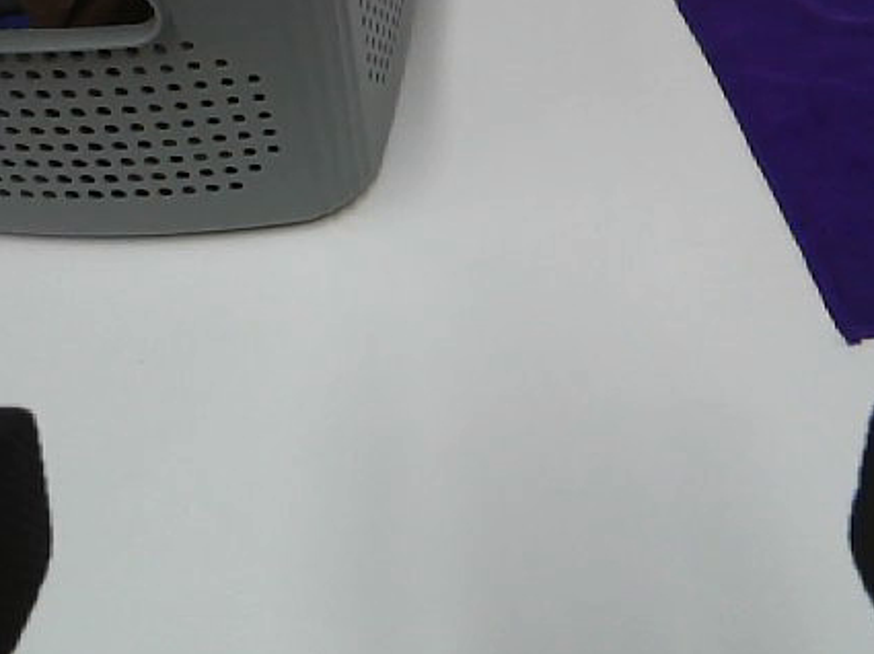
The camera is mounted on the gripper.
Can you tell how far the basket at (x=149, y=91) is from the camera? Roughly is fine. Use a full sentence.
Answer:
The basket at (x=149, y=91) has a depth from the camera of 16 inches.
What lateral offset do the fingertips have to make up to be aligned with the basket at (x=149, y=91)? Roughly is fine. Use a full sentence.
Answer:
The side-to-side move that centers the gripper on the basket at (x=149, y=91) is 4 inches left.
